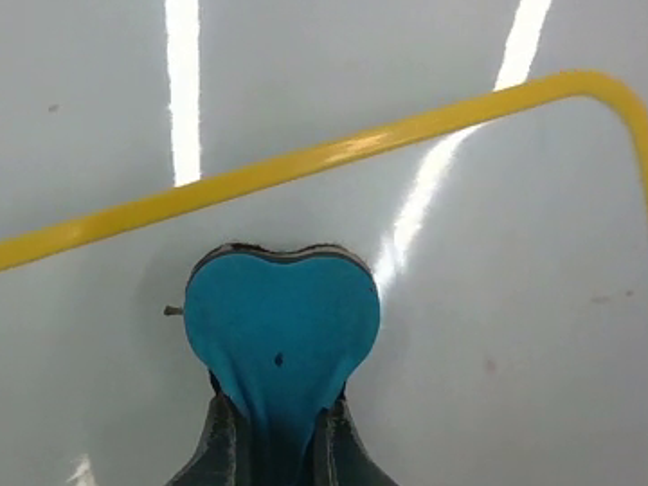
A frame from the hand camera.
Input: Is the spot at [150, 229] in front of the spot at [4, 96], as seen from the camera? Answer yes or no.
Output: yes
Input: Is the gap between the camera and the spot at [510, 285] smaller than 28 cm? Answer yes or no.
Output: yes
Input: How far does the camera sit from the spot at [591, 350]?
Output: 18.3 cm
